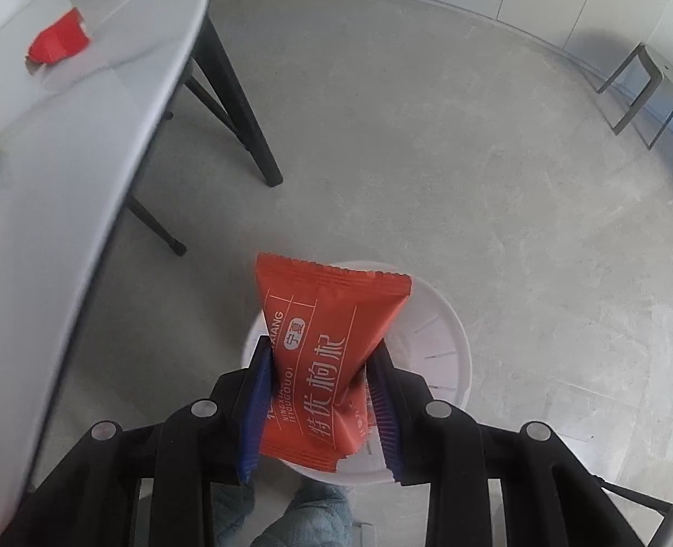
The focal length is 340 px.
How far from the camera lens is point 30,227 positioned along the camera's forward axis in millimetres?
163

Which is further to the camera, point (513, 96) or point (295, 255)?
point (513, 96)

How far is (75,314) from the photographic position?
14.9cm

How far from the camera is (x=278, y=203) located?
991 millimetres

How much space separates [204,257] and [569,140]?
4.723ft

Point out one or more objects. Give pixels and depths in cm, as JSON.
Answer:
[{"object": "orange-red snack packet", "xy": [325, 351], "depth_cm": 10.4}]

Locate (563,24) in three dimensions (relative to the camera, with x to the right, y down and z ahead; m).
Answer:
(1.168, -1.224, 1.047)

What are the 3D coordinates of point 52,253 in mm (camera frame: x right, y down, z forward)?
(-178, -11, 156)

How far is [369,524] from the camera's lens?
726mm

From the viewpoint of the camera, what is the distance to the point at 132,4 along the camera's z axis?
0.805 ft

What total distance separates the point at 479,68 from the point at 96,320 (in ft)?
5.804

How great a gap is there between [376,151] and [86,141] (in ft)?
3.147

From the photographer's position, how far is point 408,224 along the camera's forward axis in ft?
3.157

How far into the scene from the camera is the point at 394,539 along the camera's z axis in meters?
0.714

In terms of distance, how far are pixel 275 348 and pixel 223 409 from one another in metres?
0.034

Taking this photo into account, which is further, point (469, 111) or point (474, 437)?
point (469, 111)

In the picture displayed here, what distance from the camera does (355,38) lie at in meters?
1.223

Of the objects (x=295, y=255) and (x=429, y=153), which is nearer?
(x=295, y=255)
